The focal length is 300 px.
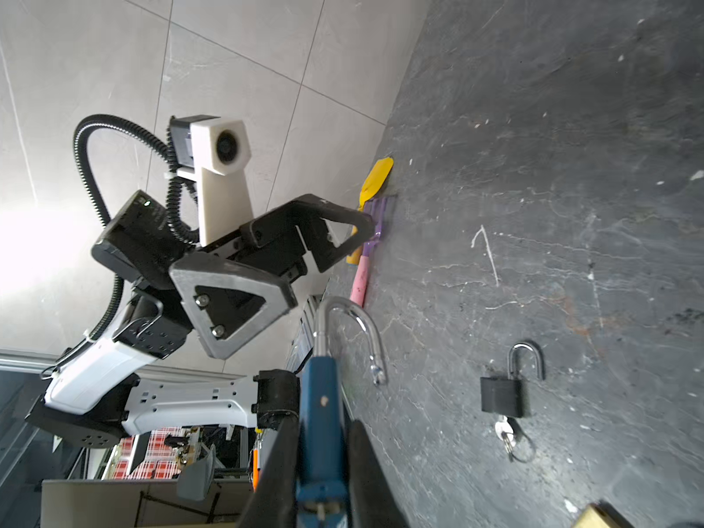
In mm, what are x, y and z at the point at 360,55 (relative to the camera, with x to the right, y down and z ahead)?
(13, -411, 627)

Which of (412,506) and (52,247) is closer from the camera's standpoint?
(412,506)

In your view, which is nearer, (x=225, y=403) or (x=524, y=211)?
(x=524, y=211)

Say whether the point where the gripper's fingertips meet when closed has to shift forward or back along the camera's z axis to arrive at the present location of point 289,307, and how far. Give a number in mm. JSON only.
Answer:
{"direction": "forward", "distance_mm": 58}

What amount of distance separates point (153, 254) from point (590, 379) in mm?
346

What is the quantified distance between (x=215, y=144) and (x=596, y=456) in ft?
1.057

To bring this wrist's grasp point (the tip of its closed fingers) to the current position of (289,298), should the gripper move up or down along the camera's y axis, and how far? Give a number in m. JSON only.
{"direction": "up", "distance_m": 0.034}

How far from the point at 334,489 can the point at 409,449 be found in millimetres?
342

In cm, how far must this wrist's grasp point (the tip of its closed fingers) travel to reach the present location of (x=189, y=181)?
20.1

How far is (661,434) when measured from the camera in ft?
0.640

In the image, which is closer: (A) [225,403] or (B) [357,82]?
(A) [225,403]

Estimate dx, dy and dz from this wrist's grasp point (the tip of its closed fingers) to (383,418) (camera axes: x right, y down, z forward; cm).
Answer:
(5.3, 15.1, 32.5)

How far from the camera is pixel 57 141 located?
0.502m

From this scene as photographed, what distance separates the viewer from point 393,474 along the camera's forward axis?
1.246 feet

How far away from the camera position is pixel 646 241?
220mm

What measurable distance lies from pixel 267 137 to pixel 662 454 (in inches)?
26.44

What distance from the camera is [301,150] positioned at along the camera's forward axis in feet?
2.160

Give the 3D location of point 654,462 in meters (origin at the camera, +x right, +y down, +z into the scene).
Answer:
(0.177, 0.110, 0.195)

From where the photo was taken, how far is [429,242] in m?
0.415

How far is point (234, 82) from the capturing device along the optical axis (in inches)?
22.33

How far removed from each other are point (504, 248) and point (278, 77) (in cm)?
53.5

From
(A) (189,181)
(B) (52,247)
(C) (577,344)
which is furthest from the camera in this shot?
(B) (52,247)

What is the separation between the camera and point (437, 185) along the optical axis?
0.427 meters

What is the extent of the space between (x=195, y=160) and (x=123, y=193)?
1.749 feet

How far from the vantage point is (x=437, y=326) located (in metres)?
0.369

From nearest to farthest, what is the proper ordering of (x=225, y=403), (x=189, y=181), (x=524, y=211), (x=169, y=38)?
(x=189, y=181) < (x=524, y=211) < (x=225, y=403) < (x=169, y=38)

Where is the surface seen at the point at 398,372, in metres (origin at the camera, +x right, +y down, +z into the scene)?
(0.061, 0.139, 0.414)
